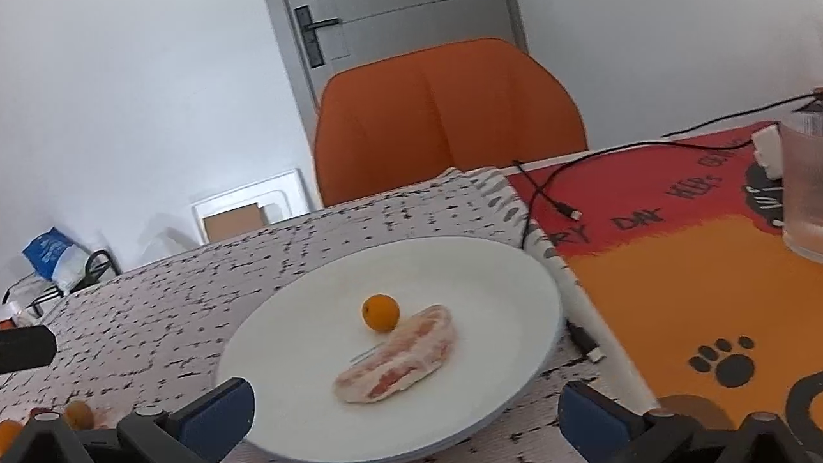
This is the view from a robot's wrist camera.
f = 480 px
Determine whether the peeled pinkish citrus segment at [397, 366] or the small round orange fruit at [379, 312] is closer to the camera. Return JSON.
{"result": "peeled pinkish citrus segment"}
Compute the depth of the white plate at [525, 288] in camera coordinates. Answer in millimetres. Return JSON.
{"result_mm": 278}
